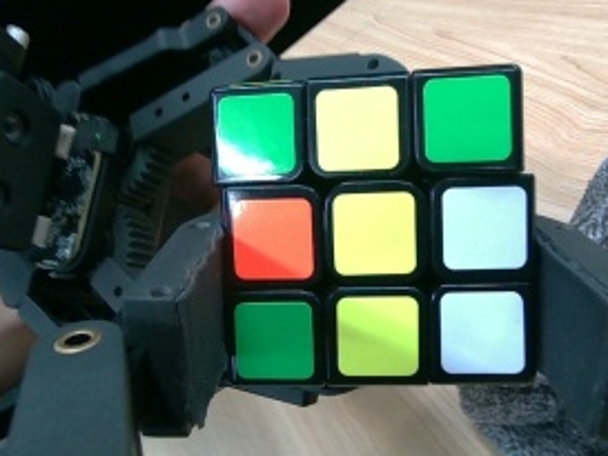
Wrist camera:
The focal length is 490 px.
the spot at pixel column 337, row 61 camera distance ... 4.4 inches.
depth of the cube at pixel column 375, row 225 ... 3.4 inches.
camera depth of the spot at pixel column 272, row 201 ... 3.5 inches.
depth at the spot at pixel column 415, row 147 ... 3.3 inches.
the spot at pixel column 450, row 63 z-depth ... 13.7 inches.
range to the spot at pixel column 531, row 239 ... 3.3 inches.
